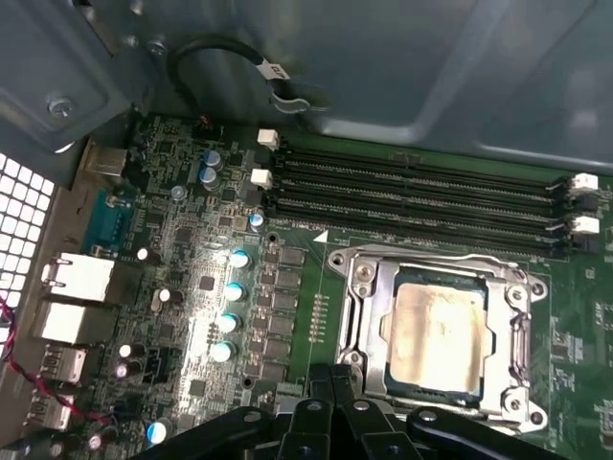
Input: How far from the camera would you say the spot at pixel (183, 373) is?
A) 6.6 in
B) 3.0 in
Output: A)
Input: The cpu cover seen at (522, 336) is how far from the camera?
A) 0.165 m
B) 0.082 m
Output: A)
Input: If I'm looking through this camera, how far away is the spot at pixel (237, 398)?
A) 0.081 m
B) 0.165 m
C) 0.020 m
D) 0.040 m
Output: B)
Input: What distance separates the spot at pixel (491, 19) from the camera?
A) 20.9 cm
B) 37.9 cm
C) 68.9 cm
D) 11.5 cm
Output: D)
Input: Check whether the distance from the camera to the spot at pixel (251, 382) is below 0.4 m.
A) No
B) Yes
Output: B)
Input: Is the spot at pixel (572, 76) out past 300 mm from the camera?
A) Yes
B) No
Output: B)
